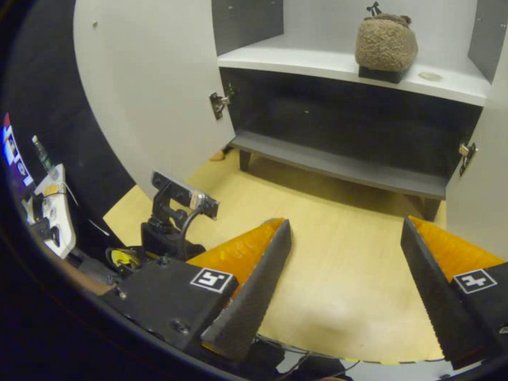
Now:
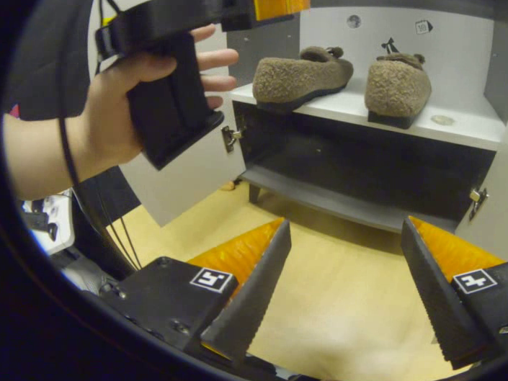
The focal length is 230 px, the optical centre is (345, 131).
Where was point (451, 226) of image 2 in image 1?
[441, 183]
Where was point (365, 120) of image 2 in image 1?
[356, 76]
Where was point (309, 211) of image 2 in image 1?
[301, 173]
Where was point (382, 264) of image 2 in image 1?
[378, 226]
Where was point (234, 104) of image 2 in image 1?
[221, 70]
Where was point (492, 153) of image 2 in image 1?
[479, 108]
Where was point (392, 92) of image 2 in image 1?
[383, 48]
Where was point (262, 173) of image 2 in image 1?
[252, 138]
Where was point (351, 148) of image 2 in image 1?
[338, 110]
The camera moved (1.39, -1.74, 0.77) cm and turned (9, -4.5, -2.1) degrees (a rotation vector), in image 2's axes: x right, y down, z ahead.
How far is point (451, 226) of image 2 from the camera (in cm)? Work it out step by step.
Same point in image 1: (441, 183)
Lens distortion: too large to triangulate
Depth ≈ 32.4 cm
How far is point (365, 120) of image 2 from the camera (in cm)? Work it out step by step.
Same point in image 1: (356, 76)
Lens distortion: too large to triangulate
Depth ≈ 30.1 cm
